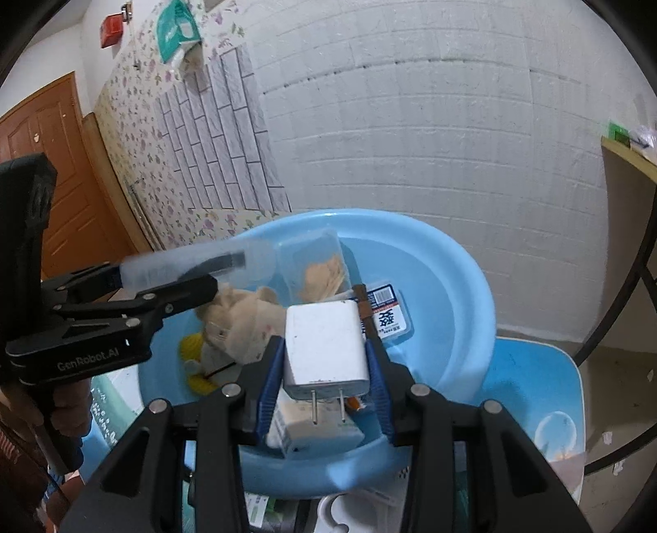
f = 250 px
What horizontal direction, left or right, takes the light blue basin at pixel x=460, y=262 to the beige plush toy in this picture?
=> Left
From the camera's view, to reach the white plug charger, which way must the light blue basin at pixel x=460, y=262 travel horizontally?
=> Left
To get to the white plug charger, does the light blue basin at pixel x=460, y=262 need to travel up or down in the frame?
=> Down
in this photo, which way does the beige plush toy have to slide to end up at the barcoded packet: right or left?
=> Right
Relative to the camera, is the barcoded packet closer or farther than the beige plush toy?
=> Farther
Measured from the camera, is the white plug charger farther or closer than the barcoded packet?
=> Closer
